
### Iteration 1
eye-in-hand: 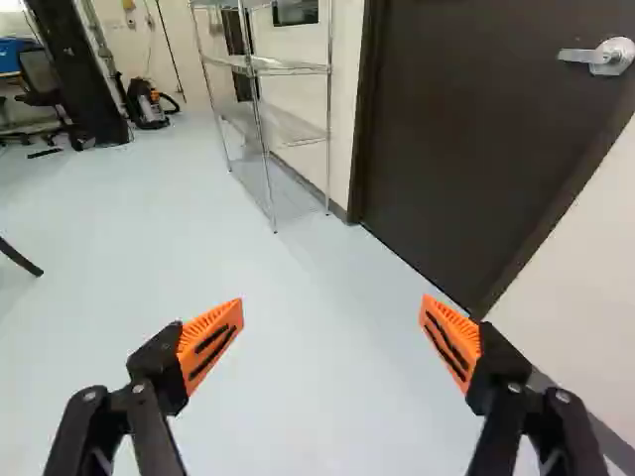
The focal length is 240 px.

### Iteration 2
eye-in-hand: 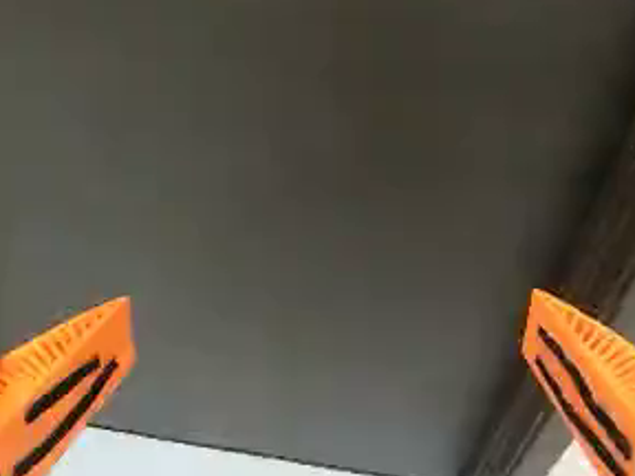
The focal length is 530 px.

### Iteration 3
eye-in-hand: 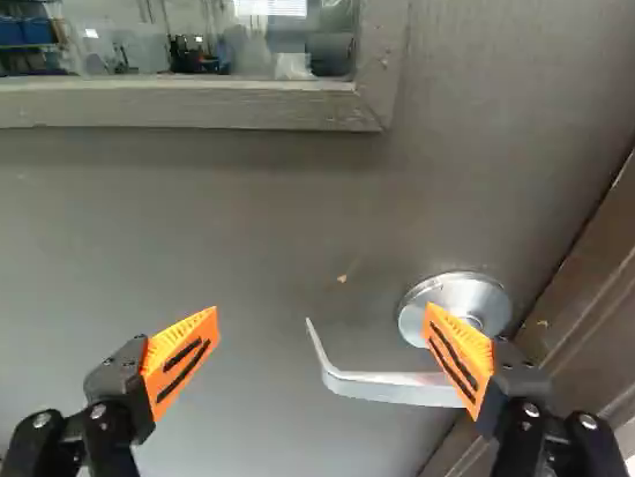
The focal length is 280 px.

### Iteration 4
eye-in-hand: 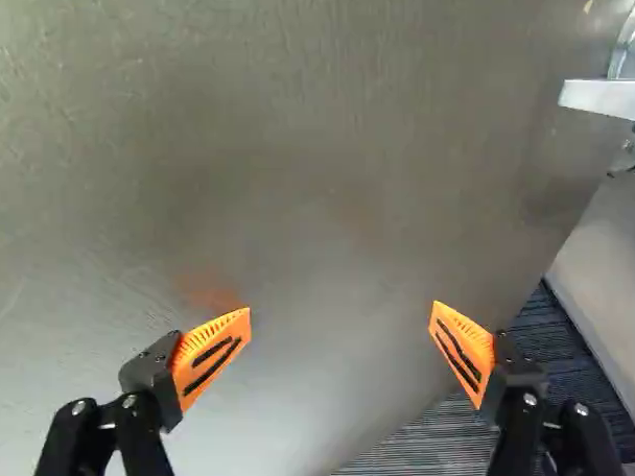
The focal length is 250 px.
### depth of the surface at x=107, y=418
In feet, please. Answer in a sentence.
From where the picture was taken, the surface at x=107, y=418 is about 0.3 feet away.

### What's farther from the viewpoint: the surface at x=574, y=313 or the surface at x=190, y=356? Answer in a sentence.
Of the surface at x=574, y=313 and the surface at x=190, y=356, the more distant from the viewpoint is the surface at x=574, y=313.

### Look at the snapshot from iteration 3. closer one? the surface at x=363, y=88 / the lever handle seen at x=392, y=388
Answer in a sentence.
Between the surface at x=363, y=88 and the lever handle seen at x=392, y=388, the one more in the foreground is the surface at x=363, y=88.

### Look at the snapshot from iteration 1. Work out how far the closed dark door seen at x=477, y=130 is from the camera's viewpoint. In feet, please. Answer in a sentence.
The closed dark door seen at x=477, y=130 lies at roughly 2.6 feet from the camera.

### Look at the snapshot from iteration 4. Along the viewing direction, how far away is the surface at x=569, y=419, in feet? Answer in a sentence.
The image puts the surface at x=569, y=419 at a depth of 0.3 feet.

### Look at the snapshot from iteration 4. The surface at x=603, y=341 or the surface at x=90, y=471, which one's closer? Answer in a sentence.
Between the surface at x=90, y=471 and the surface at x=603, y=341, the one that comes first in depth is the surface at x=90, y=471.

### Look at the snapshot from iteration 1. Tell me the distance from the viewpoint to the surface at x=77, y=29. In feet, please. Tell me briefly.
The surface at x=77, y=29 sits 6.4 feet from the camera.

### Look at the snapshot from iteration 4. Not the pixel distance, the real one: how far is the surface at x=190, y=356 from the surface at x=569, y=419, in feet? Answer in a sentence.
The distance of the surface at x=190, y=356 from the surface at x=569, y=419 is about 0.6 feet.

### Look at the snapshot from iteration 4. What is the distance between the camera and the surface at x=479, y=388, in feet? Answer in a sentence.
Along the camera's viewing axis, the surface at x=479, y=388 is 0.4 feet out.

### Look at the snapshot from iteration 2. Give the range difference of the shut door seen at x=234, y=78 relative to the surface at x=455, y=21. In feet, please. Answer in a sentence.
The front-to-back separation from the surface at x=455, y=21 back to the shut door seen at x=234, y=78 is 0.2 feet.

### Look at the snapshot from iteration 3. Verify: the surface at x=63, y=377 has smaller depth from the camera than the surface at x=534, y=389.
No

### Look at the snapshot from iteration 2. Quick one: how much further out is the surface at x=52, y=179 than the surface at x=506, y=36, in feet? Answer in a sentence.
Behind the surface at x=506, y=36, at a greater camera distance, sits the surface at x=52, y=179, by 0.6 feet.

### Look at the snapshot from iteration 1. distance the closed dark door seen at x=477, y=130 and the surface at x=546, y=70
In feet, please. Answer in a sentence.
The segment joining the closed dark door seen at x=477, y=130 and the surface at x=546, y=70 has a length of 0.7 feet.

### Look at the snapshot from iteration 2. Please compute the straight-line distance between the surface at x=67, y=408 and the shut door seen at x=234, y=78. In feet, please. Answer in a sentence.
The segment joining the surface at x=67, y=408 and the shut door seen at x=234, y=78 has a length of 1.1 feet.

